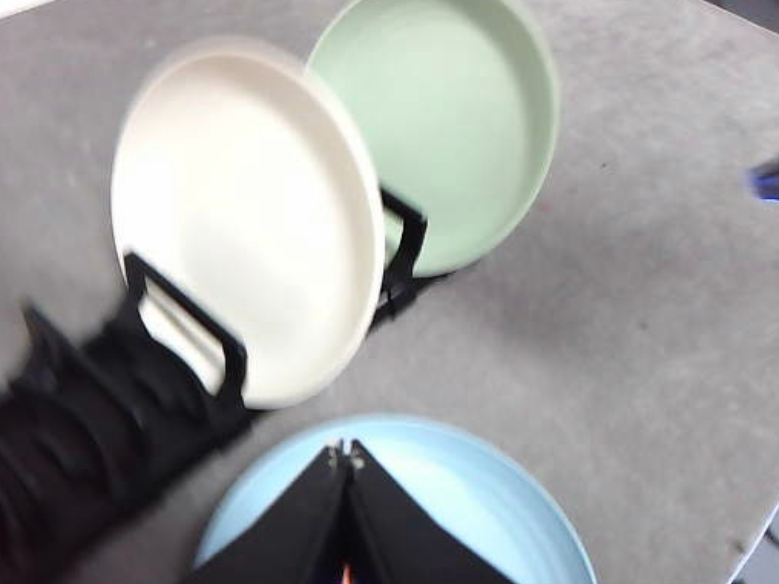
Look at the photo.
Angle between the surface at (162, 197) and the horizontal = 61 deg
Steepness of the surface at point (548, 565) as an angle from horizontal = 23 deg
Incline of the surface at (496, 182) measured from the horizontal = 56 deg
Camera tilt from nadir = 42 deg
